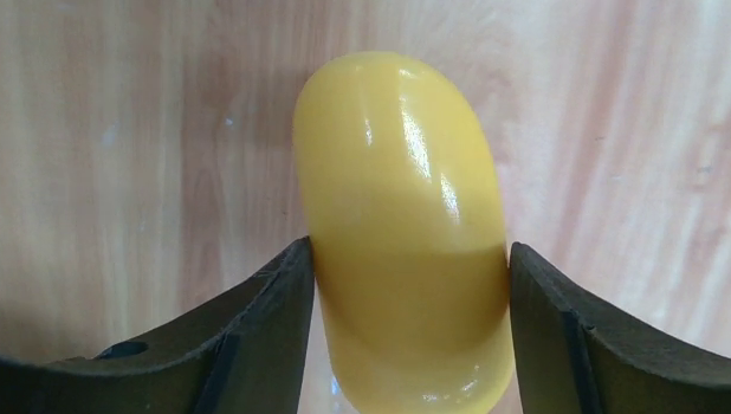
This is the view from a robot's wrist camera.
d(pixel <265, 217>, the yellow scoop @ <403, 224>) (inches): 3
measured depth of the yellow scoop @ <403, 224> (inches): 5
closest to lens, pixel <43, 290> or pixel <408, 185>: pixel <408, 185>
